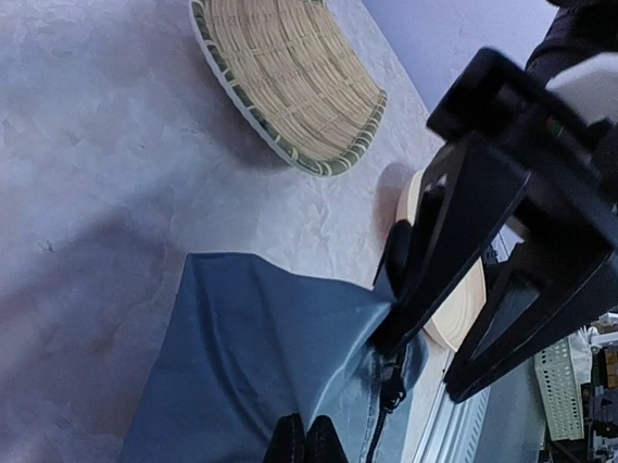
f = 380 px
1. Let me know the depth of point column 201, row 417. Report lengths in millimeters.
Maybe 120 mm.
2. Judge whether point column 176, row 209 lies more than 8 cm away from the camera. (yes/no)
yes
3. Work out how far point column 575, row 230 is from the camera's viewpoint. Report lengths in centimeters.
Close to 11.1 cm.
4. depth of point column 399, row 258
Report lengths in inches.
5.3 in.
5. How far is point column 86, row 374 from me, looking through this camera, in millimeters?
About 134 mm from the camera.
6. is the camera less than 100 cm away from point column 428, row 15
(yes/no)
yes
